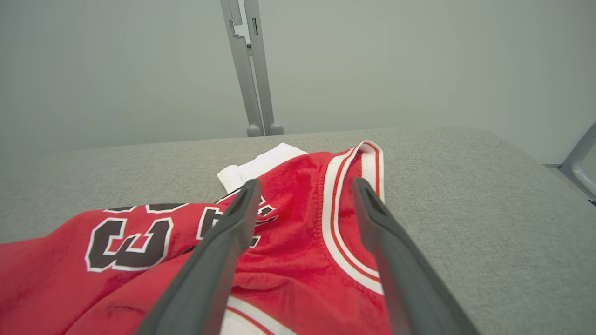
The distance from the camera to the grey metal post located at (261, 70) is 57.7 centimeters.
Ranking the red cloth located at (288, 251) and point (117, 99) by depth, the farther comes out as point (117, 99).
Taking depth into account, the red cloth located at (288, 251) and the grey metal post located at (261, 70) are 51.1 centimeters apart.
Point (413, 58) sits deeper in the scene than point (223, 190), by 30.0 centimeters.
Of point (423, 99) and point (252, 263), the camera is closer to point (252, 263).
In camera coordinates, point (370, 217) has a depth of 8.4 centimeters.
From the viewpoint of this photo, point (289, 258) is 17.5 centimeters away.
The distance from point (370, 217) to point (413, 58) is 62.1 centimeters.
